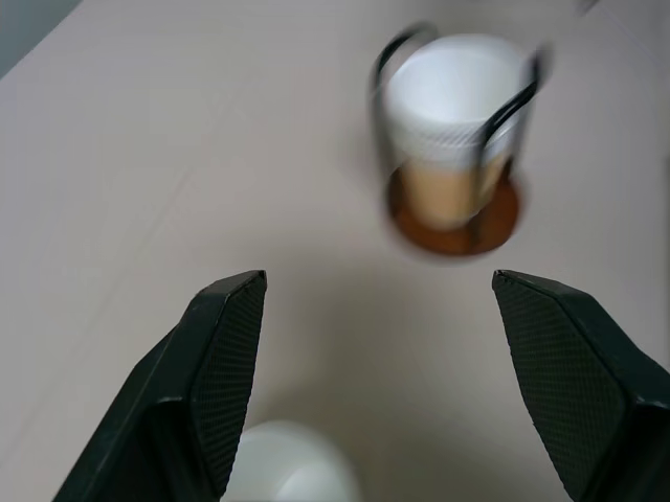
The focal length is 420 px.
true distance pixel [453, 178] to pixel [213, 452] ... 21.4 centimetres
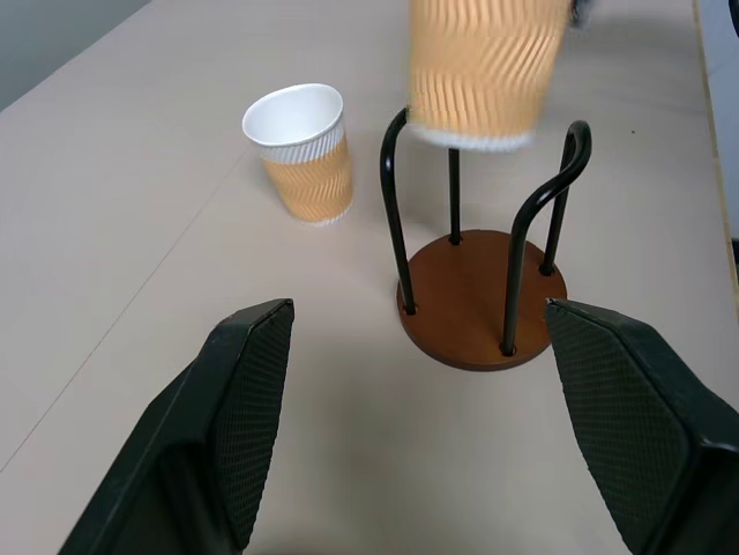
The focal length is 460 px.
true distance pixel [433, 333] to pixel [282, 312] ... 18.9 centimetres
